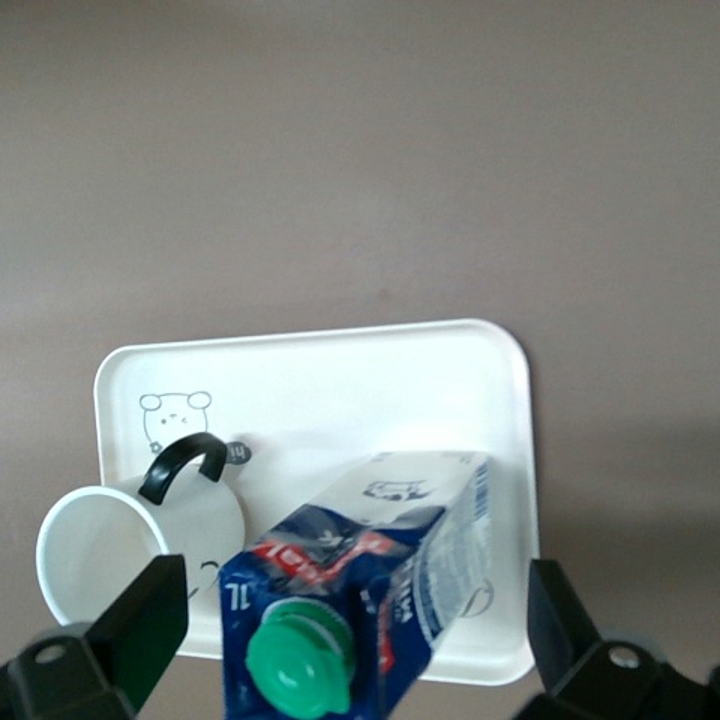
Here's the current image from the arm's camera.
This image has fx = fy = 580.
Query: If the two vertical halves of the frame changed places, would the mug be found to the left of the centre line?
Result: No.
Query: Cropping away the half of the image without the mug, which half would be kept, right or left?
Result: Left.
